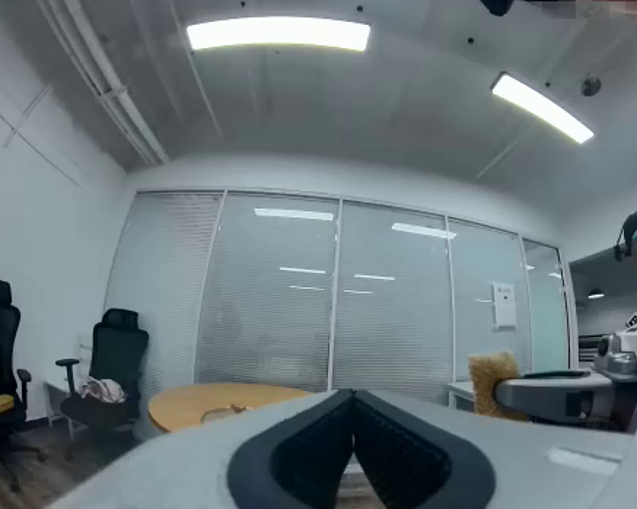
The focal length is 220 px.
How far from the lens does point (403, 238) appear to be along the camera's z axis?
78.05 inches

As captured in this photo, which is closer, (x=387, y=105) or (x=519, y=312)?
(x=519, y=312)

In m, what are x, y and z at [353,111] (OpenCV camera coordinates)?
(0.376, -1.750, 2.461)

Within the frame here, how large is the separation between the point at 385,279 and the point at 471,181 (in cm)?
177.1

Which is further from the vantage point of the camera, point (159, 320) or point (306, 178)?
point (306, 178)

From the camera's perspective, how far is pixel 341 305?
1.749 m

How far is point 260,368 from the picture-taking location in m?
1.581

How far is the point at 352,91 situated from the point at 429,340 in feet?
9.055

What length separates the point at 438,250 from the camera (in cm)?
194.9

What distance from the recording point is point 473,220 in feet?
6.775

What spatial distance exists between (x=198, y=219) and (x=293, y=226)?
2.999ft

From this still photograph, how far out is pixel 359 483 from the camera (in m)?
1.158

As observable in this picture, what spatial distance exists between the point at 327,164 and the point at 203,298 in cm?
173.3

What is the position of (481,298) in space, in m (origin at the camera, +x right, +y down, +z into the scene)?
(1.610, 0.402, 1.787)

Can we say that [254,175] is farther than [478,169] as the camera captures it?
No

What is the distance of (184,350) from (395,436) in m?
2.066

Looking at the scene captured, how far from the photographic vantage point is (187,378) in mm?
1542

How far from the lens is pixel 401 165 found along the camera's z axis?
2.286 meters

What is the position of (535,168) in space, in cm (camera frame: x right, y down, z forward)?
(335.0, -152.1, 243.8)

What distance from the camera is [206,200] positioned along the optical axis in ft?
6.838

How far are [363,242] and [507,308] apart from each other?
1707 millimetres
